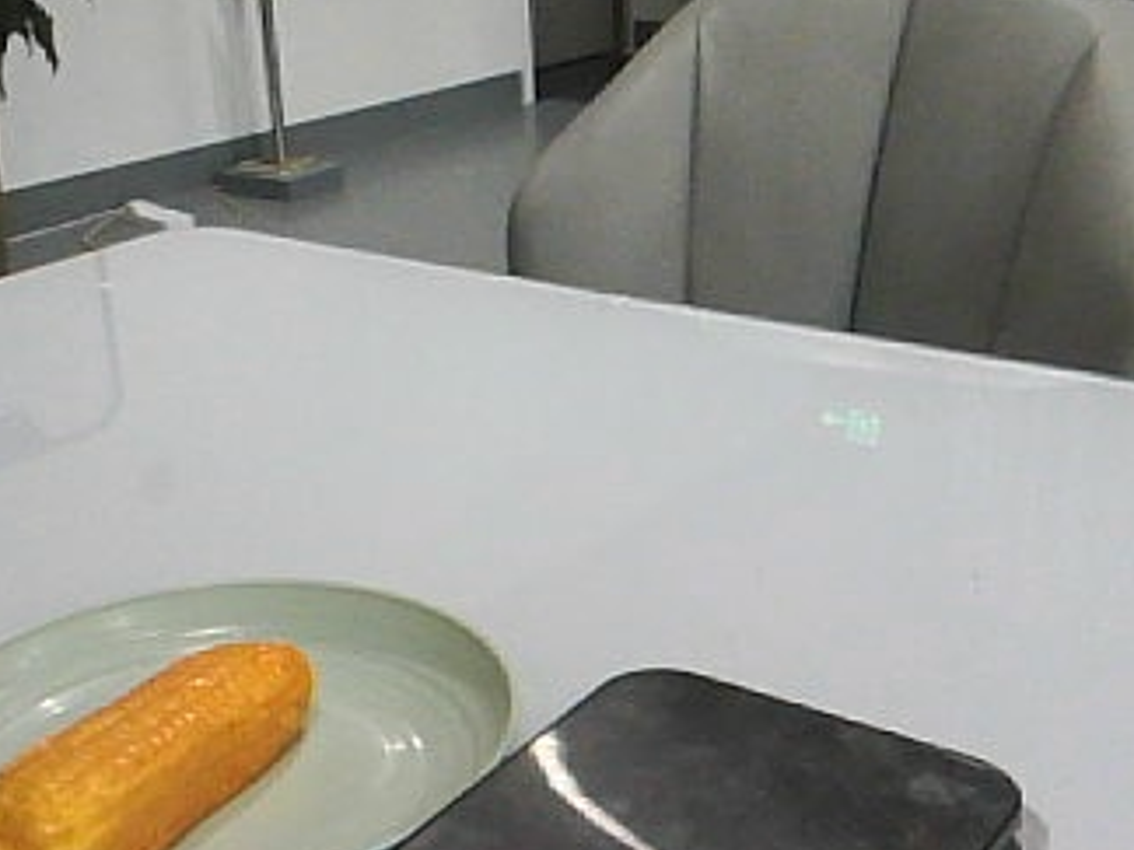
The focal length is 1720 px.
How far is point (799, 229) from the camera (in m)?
1.262
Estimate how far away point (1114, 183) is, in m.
1.081
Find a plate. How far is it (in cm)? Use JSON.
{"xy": [414, 697], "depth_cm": 58.7}
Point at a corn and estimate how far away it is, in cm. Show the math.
Position in the image: (120, 785)
Edge pixels: (100, 712), (188, 829)
Apparent span = √((188 - 100)² + (829 - 712)²) = 146 px
True span ≈ 4.3 cm
Depth = focal length · true span / apparent span = 1720 · 4.3 / 146 = 50.7 cm
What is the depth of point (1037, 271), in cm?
113.3
